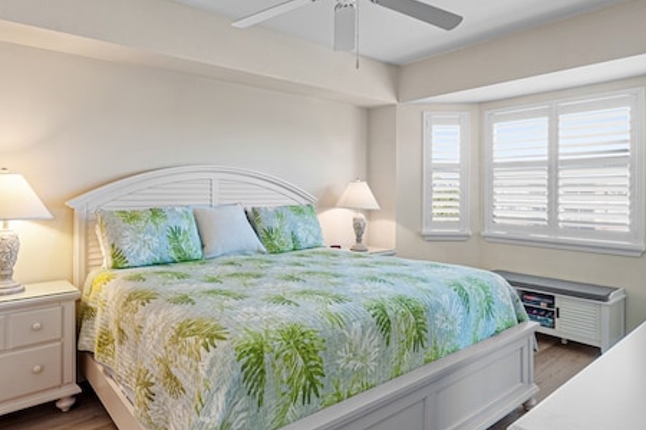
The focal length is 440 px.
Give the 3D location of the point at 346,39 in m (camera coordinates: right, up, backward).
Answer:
(0.13, 0.99, -2.50)

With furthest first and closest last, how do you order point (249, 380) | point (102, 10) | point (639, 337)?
1. point (102, 10)
2. point (249, 380)
3. point (639, 337)

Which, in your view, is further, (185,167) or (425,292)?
(185,167)

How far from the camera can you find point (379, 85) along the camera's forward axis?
4548 mm

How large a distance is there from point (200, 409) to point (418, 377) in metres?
0.99

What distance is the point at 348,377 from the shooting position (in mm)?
1780

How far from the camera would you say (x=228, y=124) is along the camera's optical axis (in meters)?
3.86

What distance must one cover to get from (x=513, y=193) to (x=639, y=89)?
1.37 metres

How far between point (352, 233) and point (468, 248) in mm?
1268

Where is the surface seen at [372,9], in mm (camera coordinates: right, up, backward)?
(361, 1504, -3225)

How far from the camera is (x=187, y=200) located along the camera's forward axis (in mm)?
3549

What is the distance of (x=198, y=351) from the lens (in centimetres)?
155

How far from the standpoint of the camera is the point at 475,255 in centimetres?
484

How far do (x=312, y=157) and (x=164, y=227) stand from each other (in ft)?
6.23

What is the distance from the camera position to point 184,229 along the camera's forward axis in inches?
123

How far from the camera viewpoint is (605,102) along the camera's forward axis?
12.7 ft

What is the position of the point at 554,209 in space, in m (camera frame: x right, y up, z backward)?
(2.20, 0.06, -4.24)

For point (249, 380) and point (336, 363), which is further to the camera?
point (336, 363)

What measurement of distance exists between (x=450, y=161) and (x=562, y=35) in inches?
66.7

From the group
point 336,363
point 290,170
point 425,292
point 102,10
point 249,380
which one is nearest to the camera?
point 249,380

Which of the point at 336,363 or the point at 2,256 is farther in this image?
the point at 2,256

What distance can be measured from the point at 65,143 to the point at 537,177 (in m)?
4.10

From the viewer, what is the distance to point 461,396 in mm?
2241
